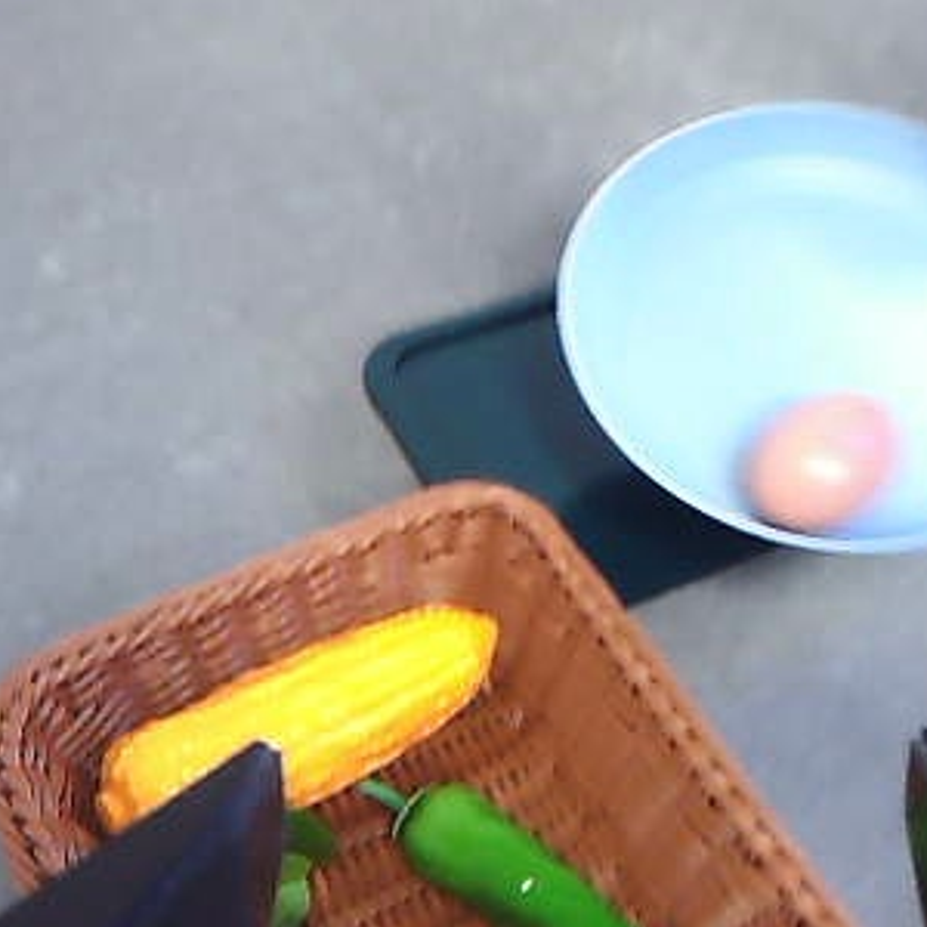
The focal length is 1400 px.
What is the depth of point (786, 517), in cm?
54.2
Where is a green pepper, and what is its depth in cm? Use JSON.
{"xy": [471, 851], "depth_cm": 43.4}
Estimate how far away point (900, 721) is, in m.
0.530
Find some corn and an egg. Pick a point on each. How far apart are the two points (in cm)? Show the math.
Corn: at (369, 690), depth ≈ 45.4 cm
Egg: at (829, 452), depth ≈ 54.2 cm
Offset across the image ≈ 17.9 cm
Depth offset = 54.2 − 45.4 = 8.8 cm
Distance = √(offset across the image² + depth offset²) = √(17.9² + 8.8²) = 19.9 cm
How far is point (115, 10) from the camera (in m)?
0.770
